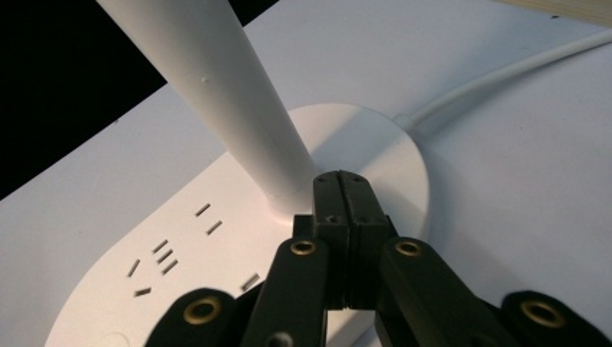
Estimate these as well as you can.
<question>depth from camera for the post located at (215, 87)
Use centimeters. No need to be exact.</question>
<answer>~8 cm.</answer>
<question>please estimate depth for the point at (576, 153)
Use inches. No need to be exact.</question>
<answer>~5 in.</answer>
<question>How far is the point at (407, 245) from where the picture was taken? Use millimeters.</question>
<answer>~69 mm.</answer>
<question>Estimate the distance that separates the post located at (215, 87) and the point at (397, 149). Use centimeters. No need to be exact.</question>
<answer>~8 cm.</answer>
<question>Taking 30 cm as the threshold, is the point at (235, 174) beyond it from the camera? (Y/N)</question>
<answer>N.</answer>
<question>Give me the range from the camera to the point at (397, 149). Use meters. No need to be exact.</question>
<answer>~0.13 m.</answer>
